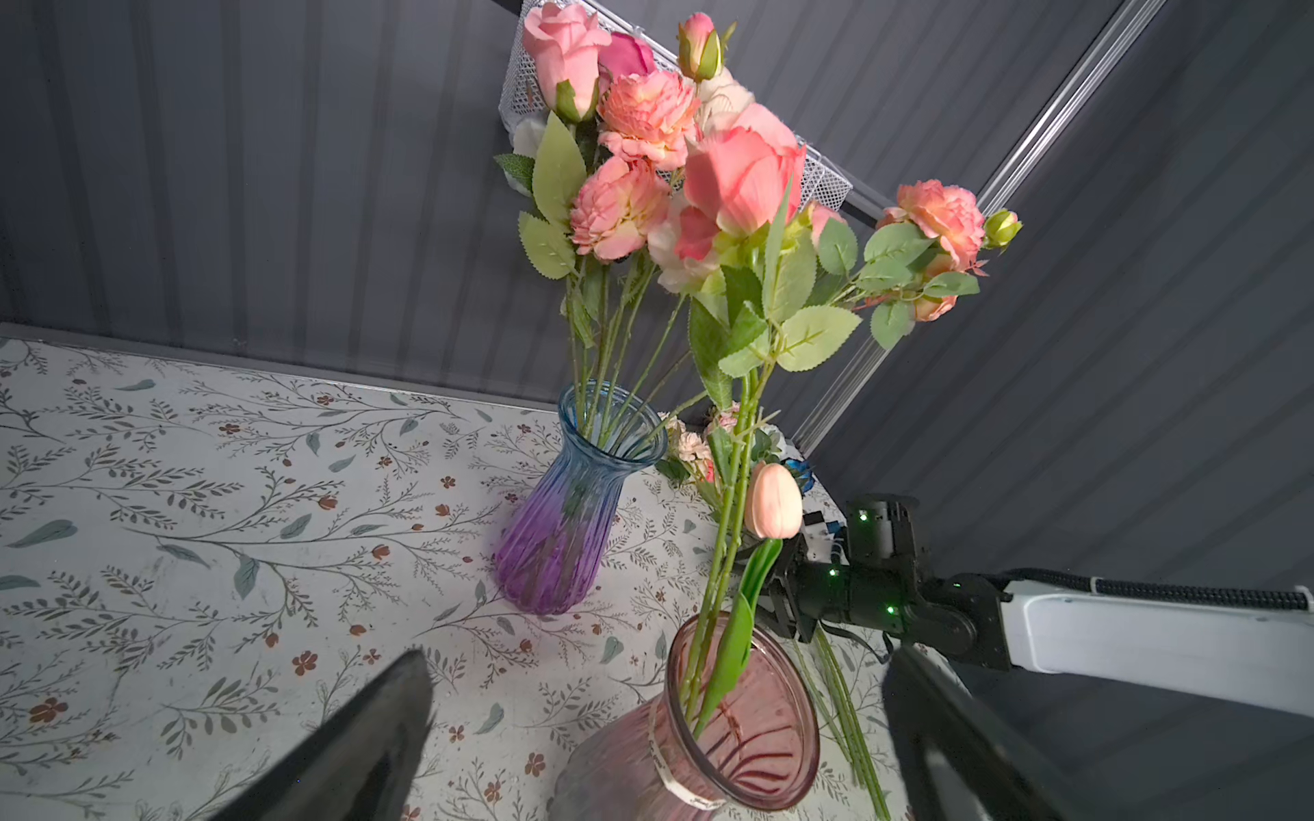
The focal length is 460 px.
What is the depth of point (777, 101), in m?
0.588
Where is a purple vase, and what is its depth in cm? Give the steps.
Location: (554, 537)
Edge pixels: (533, 612), (626, 391)
Span in the image = √((626 - 533)² + (612 - 391)²) = 240 px
True span ≈ 22.4 cm
Depth = focal length · true span / span in the image = 460 · 22.4 / 240 = 42.9 cm
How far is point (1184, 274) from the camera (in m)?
0.595
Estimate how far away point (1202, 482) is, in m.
0.561
